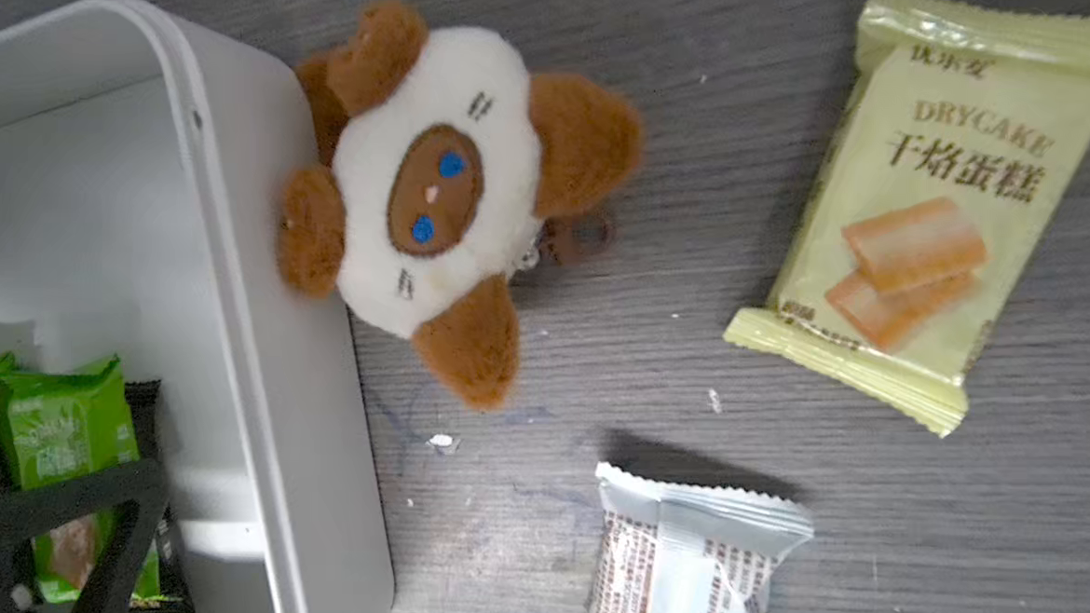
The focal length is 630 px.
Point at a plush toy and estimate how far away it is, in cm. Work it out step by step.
Pixel: (429, 193)
Edge pixels: (356, 313), (509, 45)
Size in the image = sqrt((509 - 356)**2 + (313 - 45)**2) = 309 px
True size ~ 7.2 cm
Distance = focal length * true size / size in the image = 630 * 7.2 / 309 = 14.7 cm
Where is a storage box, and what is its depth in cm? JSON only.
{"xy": [254, 260], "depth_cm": 15.2}
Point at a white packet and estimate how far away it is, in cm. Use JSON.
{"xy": [688, 609], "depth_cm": 16.8}
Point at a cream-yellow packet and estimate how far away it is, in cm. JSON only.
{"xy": [940, 211], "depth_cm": 13.9}
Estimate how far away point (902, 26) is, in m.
0.136
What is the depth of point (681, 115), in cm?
16.4
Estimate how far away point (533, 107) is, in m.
0.143
